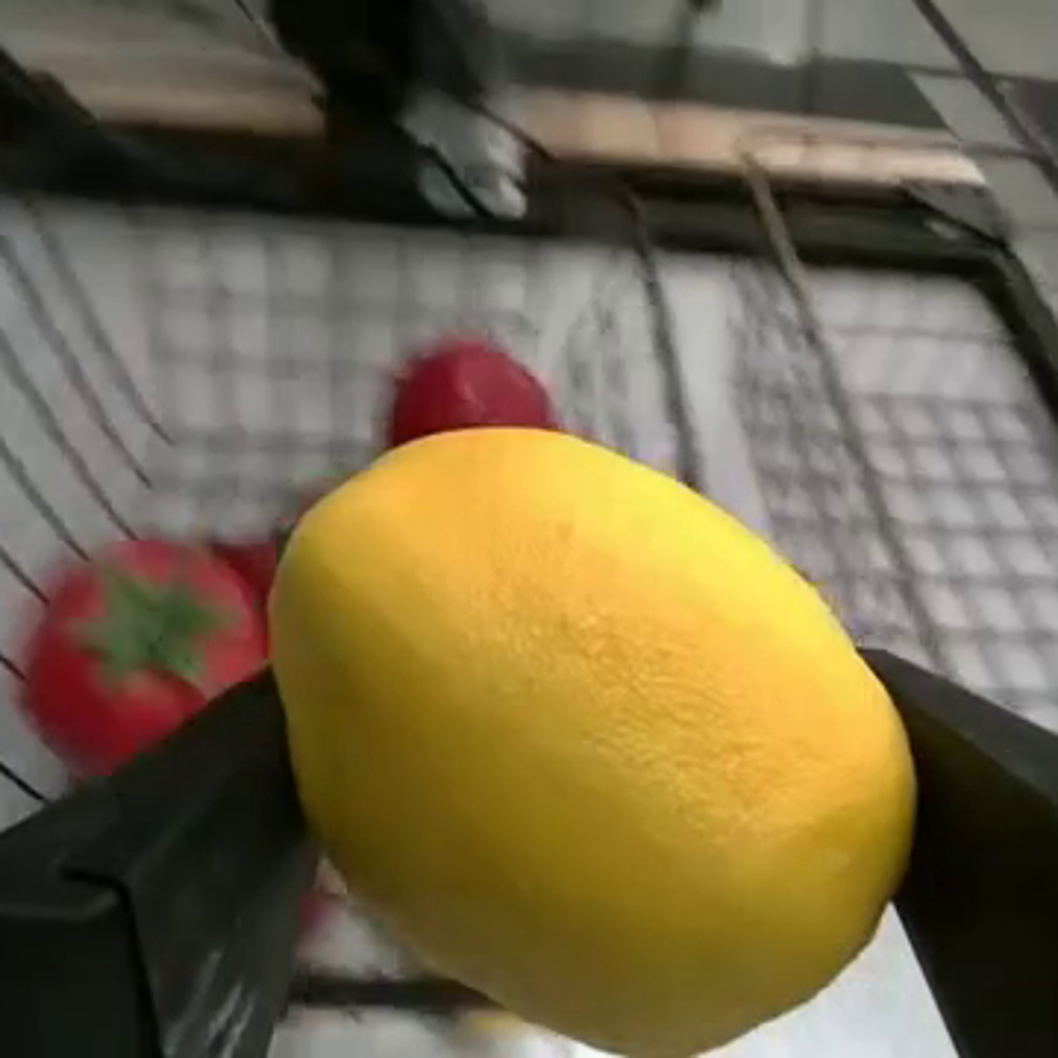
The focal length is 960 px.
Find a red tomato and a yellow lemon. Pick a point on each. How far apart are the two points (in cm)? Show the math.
Red tomato: pixel (151, 648), depth: about 26.4 cm
Yellow lemon: pixel (574, 733), depth: about 7.8 cm
Difference in the image plane: about 10.2 cm
Depth difference = 26.4 - 7.8 = 18.6 cm
Total distance = sqrt(difference in the image plane^2 + depth difference^2) = sqrt(10.2^2 + 18.6^2) = 21.2 cm
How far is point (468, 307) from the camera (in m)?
0.509
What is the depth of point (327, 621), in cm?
8.4
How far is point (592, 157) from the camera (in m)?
0.586
